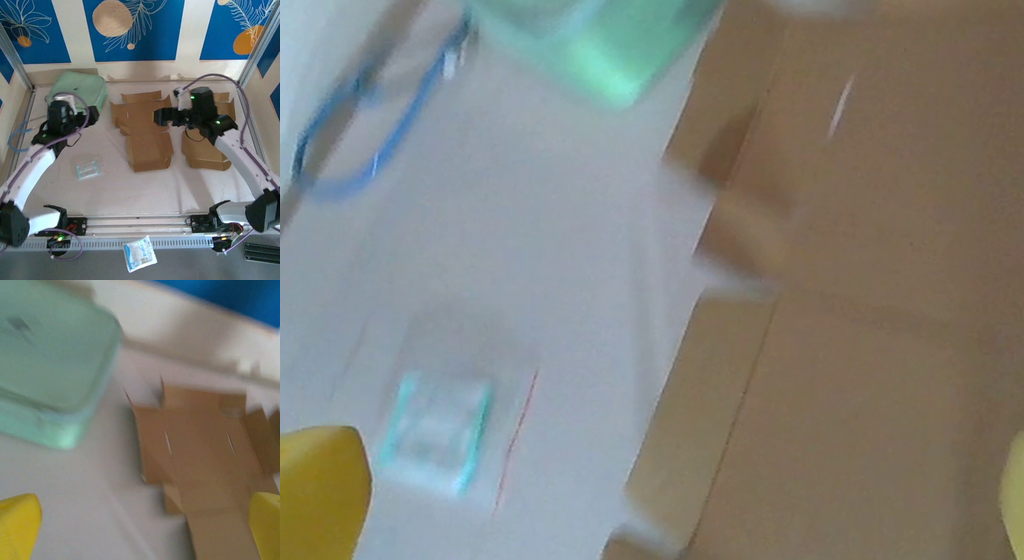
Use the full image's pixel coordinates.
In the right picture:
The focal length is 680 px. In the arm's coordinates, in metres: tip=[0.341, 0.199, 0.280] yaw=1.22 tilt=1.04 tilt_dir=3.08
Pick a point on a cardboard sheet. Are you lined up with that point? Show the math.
Cardboard sheet: at (954, 236)
Going straight down, the gripper lands at: (944, 551)
Gap right in the picture ≈ 0.032 m
Gap up in the picture ≈ 0.149 m
Picture right, in the arm's axes = (cos(yaw), sin(yaw)) = (cos(1.22), sin(1.22)) = (0.344, 0.939)
Picture up, in the arm's axes = (-sin(yaw), cos(yaw)) = (-0.939, 0.344)
Move = gap right × picture right + gap up × picture up = 0.032 × (0.344, 0.939) + 0.149 × (-0.939, 0.344) = (-0.129, 0.081) m
Target = tip + move = (0.341, 0.199) + (-0.129, 0.081) = (0.212, 0.280) m
Distance to move = √((-0.129)² + 0.081²) = 0.152 m
Lined up (within 0.02 m)? 0.152 ≥ 0.02, so no
